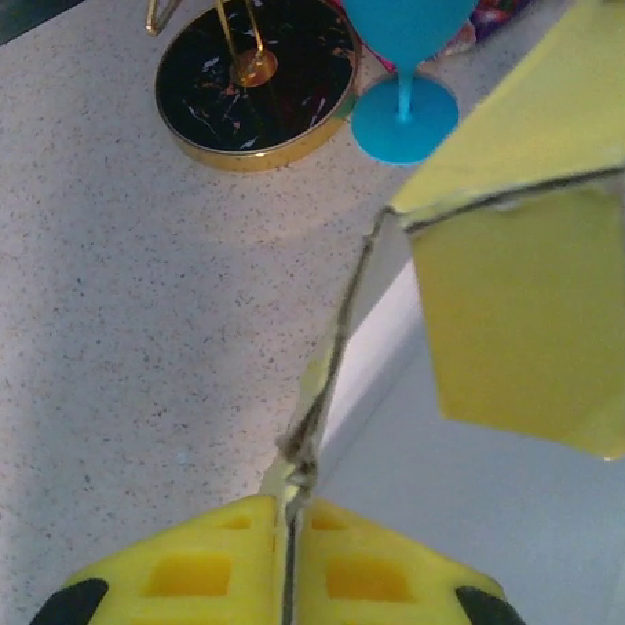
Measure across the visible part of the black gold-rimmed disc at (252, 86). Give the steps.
Real size ≈ 15.0 cm
Opposite edges: (156, 86), (353, 86)
Size in the image = 353 − 156 = 197 px
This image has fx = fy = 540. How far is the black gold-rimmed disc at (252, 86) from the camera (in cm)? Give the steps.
Distance = focal length × real size ÷ size in the image = 540 × 15.0 ÷ 197 = 41.1 cm
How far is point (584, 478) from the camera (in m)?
0.284
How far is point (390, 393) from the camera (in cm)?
31.0
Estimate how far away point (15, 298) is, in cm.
39.7
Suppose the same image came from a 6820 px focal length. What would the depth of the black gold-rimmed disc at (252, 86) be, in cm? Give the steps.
Distance = focal length × real size ÷ size in the image = 6820 × 15.0 ÷ 197 = 519.3 cm
